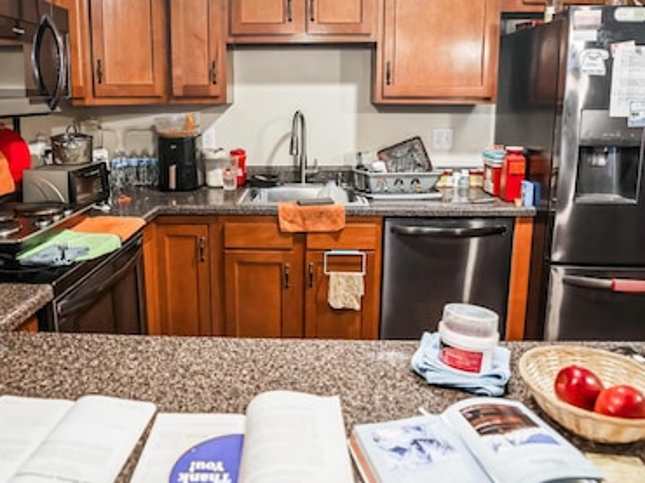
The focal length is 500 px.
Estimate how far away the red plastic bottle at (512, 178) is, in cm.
245.1
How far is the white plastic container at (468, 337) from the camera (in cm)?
95.4
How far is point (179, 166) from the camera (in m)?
2.729
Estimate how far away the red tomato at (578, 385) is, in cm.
82.7
